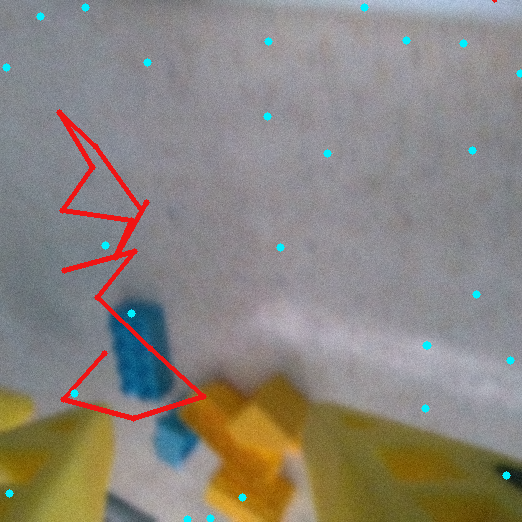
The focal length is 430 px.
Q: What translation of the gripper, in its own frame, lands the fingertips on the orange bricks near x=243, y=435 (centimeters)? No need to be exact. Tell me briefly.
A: I'd say 2 cm right, 11 cm down and 10 cm forward.
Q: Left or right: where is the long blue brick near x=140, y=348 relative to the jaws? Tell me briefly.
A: Confirmed: left.
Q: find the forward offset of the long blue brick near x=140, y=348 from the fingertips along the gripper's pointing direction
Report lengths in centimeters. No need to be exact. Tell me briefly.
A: It's 15 cm.
